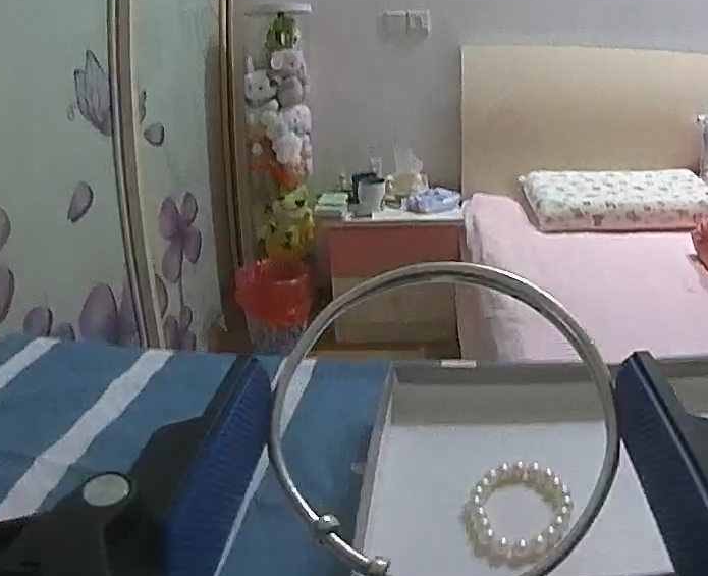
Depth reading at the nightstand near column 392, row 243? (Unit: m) 2.08 m
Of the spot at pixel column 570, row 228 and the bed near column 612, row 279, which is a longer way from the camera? the spot at pixel column 570, row 228
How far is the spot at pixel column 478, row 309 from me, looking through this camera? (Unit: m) 1.57 m
